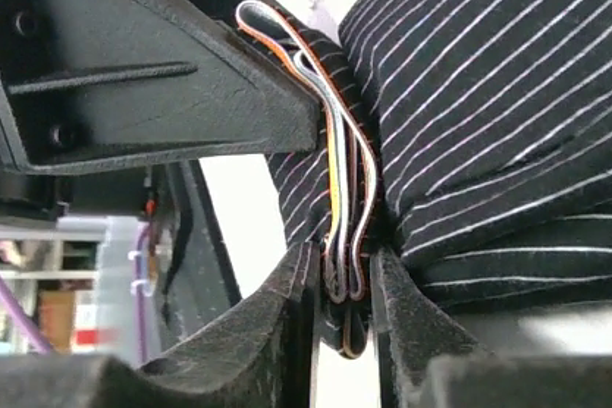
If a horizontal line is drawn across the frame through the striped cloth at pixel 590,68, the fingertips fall below it.
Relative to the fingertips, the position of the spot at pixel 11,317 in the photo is lower.
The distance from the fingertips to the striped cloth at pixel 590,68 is 78 millimeters.
